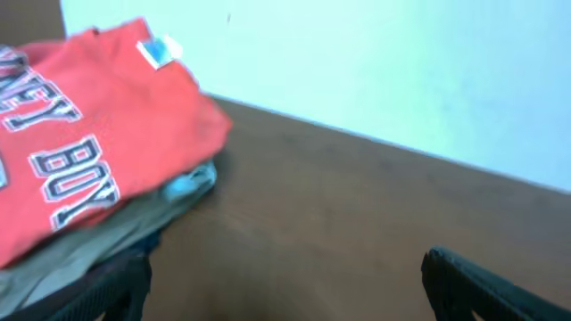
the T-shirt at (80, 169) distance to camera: 9 inches
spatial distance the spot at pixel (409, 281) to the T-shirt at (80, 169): 15 inches
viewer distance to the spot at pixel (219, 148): 13 inches
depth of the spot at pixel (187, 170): 11 inches
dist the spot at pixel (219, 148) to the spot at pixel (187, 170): 2 inches
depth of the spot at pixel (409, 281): 14 inches
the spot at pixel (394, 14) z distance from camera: 20 inches
